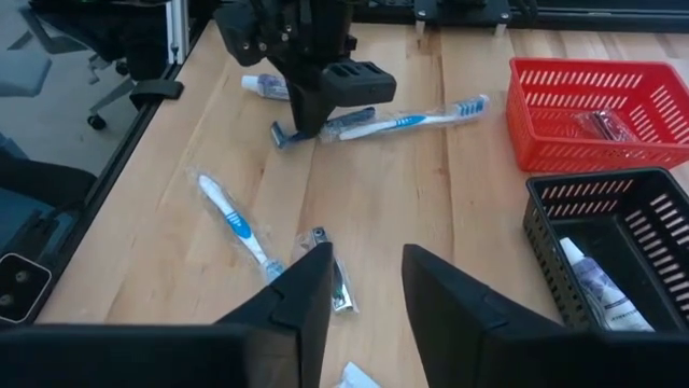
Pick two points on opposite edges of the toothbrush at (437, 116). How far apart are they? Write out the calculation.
Real size ≈ 16.0 cm
Edge pixels: (348, 139), (487, 104)
Size in pixels = √((487 − 348)² + (139 − 104)²) = 143 px
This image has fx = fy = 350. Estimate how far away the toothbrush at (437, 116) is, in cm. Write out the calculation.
Distance = focal length × real size ÷ size in pixels = 350 × 16.0 ÷ 143 = 39.2 cm
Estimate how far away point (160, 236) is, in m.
0.314
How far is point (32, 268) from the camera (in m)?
0.272
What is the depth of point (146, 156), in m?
0.367
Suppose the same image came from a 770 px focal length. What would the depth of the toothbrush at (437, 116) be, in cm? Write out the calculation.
Distance = focal length × real size ÷ size in pixels = 770 × 16.0 ÷ 143 = 86.2 cm
